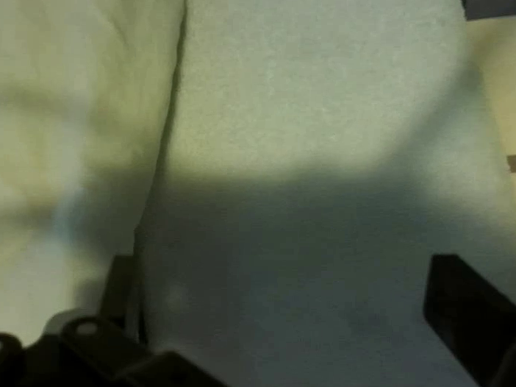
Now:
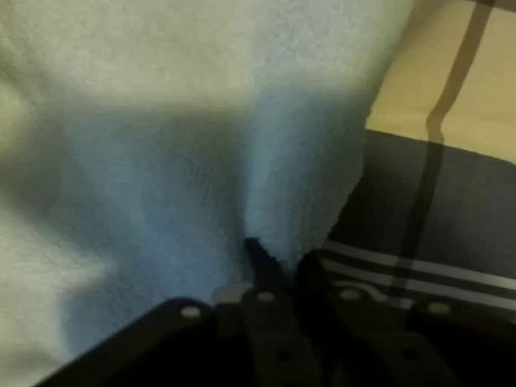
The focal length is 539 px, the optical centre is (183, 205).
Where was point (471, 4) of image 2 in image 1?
out of view
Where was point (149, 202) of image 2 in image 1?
out of view
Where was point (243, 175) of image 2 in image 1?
out of view
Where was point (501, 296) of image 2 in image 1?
out of view
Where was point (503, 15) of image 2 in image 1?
out of view
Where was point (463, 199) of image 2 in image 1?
out of view
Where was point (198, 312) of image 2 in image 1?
on the gripper
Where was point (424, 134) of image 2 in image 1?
out of view
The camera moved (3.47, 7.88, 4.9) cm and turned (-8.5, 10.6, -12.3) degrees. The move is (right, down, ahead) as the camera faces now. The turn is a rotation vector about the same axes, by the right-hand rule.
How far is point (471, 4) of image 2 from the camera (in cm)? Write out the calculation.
Same point in image 1: out of view, so can't triangulate
Estimated depth ≈ 26.3 cm
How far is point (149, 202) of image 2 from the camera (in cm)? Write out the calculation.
Same point in image 1: out of view, so can't triangulate
Estimated depth ≈ 16.8 cm
